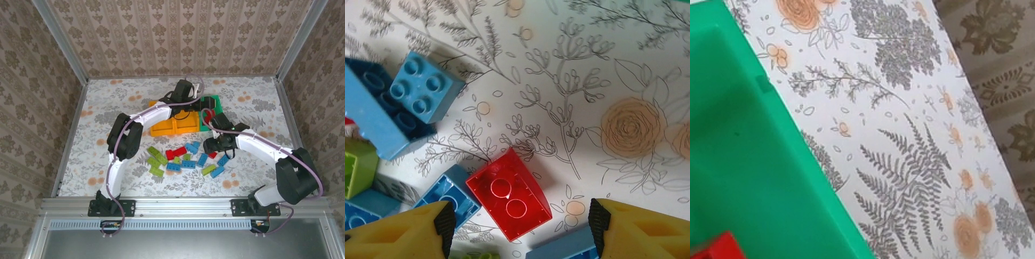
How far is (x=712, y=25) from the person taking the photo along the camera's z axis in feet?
0.502

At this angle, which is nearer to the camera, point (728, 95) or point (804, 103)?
point (728, 95)

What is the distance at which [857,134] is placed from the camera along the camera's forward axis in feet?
1.065

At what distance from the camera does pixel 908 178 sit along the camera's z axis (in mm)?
355

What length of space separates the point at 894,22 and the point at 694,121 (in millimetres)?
276

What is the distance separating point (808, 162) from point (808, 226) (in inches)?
1.06

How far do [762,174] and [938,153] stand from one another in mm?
252

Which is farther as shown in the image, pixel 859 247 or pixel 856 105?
pixel 856 105

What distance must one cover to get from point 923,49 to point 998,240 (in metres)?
0.196

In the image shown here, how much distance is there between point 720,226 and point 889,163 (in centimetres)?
16.7

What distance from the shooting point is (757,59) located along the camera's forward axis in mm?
164

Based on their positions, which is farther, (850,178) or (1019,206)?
(1019,206)

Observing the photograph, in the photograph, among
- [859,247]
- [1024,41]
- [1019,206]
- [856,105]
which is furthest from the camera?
[1024,41]

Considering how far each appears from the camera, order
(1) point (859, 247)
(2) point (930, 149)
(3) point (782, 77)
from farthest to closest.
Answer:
1. (2) point (930, 149)
2. (3) point (782, 77)
3. (1) point (859, 247)

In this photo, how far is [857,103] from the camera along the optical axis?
0.337 m

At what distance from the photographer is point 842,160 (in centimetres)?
30.3

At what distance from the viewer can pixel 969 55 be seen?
0.567m

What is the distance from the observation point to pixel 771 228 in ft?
0.601

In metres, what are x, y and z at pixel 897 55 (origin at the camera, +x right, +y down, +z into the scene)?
(0.029, -0.064, 0.403)

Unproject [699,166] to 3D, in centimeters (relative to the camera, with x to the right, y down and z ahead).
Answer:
(-7.2, 1.6, 19.1)

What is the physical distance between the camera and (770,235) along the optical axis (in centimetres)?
18.5

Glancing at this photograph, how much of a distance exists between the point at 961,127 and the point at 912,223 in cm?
14.7

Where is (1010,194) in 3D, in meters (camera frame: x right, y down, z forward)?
(0.155, 0.070, 0.486)
